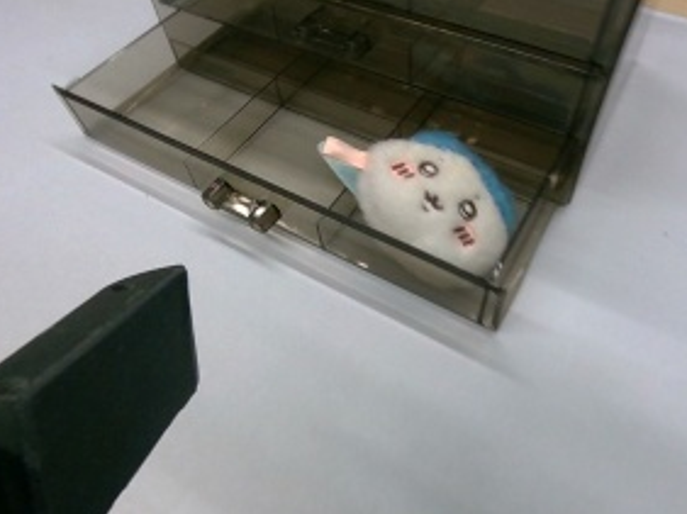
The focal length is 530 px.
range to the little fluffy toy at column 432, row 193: 192 mm
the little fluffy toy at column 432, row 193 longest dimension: 80 mm
